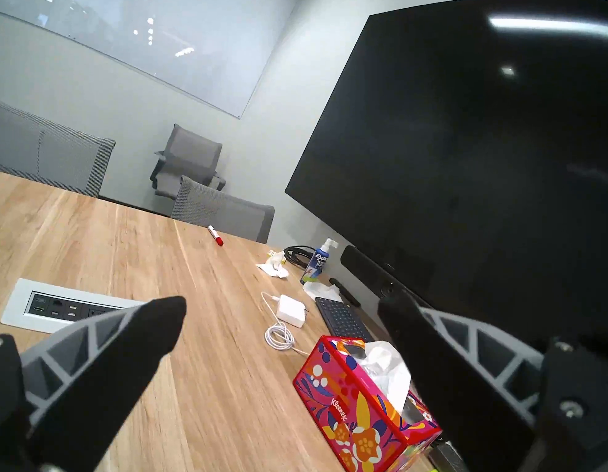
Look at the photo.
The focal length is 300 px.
**Question:** the red tissue box seen at (365, 414) vs point (548, 193), which is further away
Reply in plain English.
**Answer:** Between point (548, 193) and the red tissue box seen at (365, 414), the one that lies farther from the camera is point (548, 193).

**Question:** What depth would a depth sensor at the camera report for point (511, 226)? Reply in plain English.
**Answer:** Point (511, 226) is at a depth of 70.3 cm.

**Question:** What's the distance to point (494, 453) from the camera position? Reply in plain English.
**Answer:** The camera is separated from point (494, 453) by 5.8 cm.

**Question:** what is distance of point (347, 413) to the camera
Reply in plain English.
**Answer:** From the lens, point (347, 413) is about 46.1 cm away.

**Question:** So how much further back is point (330, 284) than point (237, 351), then? Reply in plain English.
**Answer:** Along the viewing axis, point (330, 284) lies beyond point (237, 351) by 64.6 cm.

**Question:** What's the depth of point (131, 67) in this frame? Reply in plain English.
**Answer:** Along the camera's viewing axis, point (131, 67) is 203.1 cm out.

